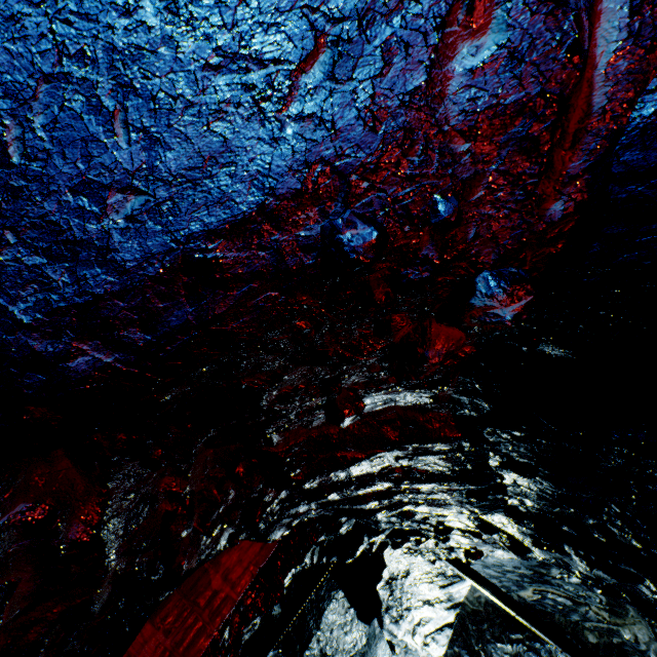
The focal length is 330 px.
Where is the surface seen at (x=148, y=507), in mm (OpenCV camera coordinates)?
(-1253, 1246, 2285)

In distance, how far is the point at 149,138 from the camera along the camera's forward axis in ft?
3.40

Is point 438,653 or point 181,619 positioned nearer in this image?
point 181,619

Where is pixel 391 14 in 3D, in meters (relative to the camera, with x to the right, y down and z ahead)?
(0.18, -0.87, 0.92)

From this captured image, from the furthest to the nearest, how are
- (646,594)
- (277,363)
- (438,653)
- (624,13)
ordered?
(438,653), (646,594), (277,363), (624,13)

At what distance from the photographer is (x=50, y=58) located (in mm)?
1000

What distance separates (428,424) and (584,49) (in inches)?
88.9

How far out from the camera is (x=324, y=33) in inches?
37.0

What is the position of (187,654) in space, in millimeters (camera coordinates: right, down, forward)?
(-1309, 3023, 3047)

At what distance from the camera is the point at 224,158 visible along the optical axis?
1.03 meters

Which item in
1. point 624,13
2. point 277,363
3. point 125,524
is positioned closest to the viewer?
point 624,13

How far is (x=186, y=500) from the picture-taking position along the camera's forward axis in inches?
96.5

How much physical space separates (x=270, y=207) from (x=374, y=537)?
6.07 m

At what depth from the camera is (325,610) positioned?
931 centimetres

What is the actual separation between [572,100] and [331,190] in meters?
0.76

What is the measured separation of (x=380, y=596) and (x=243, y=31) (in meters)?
9.40

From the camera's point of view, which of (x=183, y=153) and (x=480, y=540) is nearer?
(x=183, y=153)

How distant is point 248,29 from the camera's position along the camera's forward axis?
3.11ft

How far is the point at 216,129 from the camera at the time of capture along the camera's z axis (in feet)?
3.34

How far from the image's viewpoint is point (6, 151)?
1.07 m

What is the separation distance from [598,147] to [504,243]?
38 centimetres

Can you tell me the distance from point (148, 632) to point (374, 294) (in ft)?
12.8
